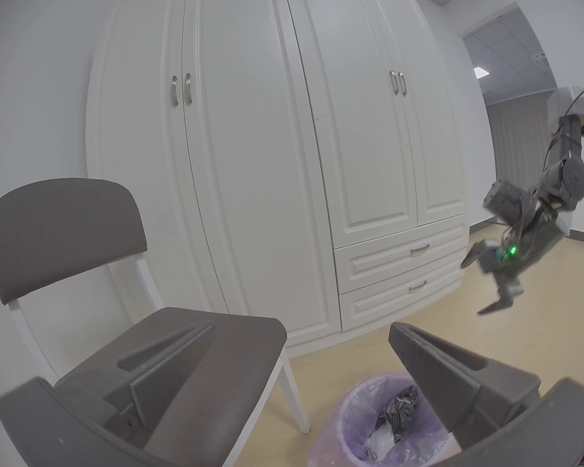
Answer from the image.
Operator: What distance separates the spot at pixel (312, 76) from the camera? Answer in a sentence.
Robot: The depth is 53.1 centimeters.
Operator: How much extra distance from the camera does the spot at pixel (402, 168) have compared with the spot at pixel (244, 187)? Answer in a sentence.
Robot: Depth difference is 8.7 centimeters.
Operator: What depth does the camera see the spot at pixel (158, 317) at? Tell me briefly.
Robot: 38.8 centimeters, roughly.
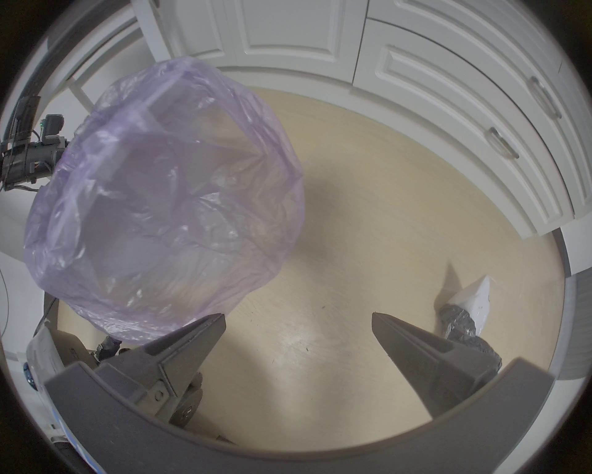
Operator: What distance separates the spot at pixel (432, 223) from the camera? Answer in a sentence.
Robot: The depth is 27.5 centimeters.
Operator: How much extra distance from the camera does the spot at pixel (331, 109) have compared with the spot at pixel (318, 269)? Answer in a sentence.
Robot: Depth difference is 12.6 centimeters.
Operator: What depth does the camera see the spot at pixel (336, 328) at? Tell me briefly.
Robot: 22.9 centimeters, roughly.
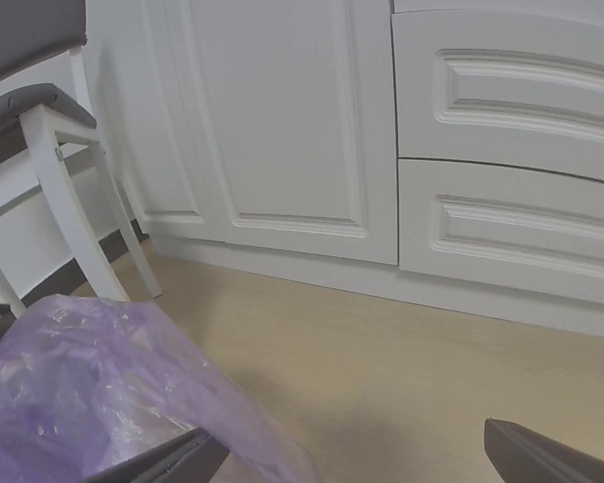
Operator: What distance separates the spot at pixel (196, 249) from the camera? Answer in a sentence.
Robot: The depth is 75.7 centimeters.
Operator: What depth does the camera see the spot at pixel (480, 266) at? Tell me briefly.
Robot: 35.8 centimeters, roughly.
